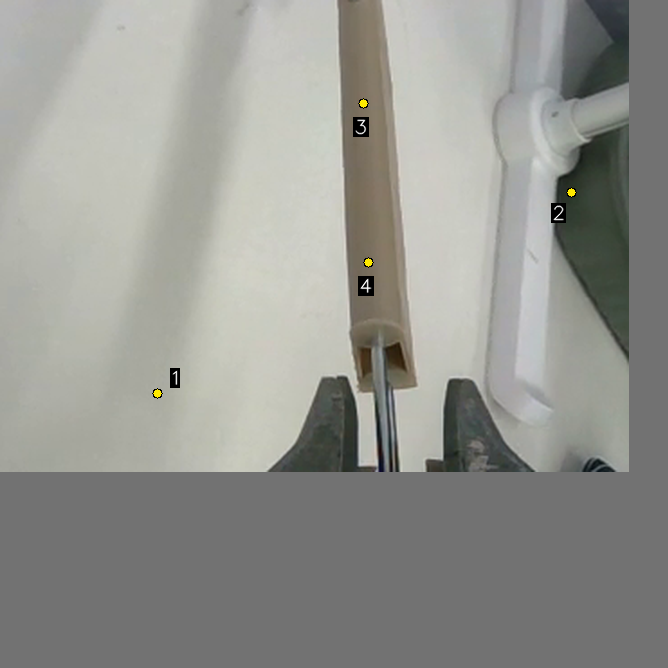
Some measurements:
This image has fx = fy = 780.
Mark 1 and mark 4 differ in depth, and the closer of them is mark 4.
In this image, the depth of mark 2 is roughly 47.8 cm.
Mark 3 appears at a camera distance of 17.4 cm.
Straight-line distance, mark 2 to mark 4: 36.4 cm.
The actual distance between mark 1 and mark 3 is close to 15.4 cm.
